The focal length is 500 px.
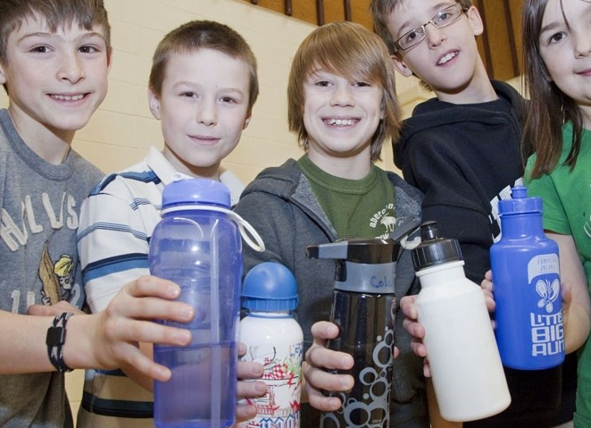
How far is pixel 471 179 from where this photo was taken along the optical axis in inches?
38.8

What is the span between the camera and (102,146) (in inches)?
87.4

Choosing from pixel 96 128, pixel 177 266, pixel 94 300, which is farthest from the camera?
pixel 96 128

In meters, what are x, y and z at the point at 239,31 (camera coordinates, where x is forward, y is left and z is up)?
(2.64, 0.29, 0.96)

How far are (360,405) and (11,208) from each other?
24.2 inches

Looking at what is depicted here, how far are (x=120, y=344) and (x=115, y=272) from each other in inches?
10.0

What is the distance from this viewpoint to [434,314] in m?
0.59

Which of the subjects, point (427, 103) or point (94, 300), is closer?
point (94, 300)

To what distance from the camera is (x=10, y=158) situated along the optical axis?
837 mm

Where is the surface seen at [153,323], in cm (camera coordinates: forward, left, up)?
(51, 14, -11)

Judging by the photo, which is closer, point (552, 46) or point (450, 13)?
point (552, 46)

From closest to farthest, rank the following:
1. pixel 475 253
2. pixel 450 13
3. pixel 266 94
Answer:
1. pixel 475 253
2. pixel 450 13
3. pixel 266 94

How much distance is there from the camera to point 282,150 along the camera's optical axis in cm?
276

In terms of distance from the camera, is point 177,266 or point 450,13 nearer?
point 177,266

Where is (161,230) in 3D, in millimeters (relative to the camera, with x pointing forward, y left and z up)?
(569, 151, -19)

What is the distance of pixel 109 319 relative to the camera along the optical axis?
1.71ft

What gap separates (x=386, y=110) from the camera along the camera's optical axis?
3.45 feet

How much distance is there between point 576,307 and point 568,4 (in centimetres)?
54

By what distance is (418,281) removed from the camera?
0.91 metres

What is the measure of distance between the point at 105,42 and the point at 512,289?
0.85 m

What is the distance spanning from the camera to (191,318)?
49 centimetres

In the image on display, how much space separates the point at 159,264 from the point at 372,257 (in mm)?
244

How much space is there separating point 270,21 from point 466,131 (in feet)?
6.59
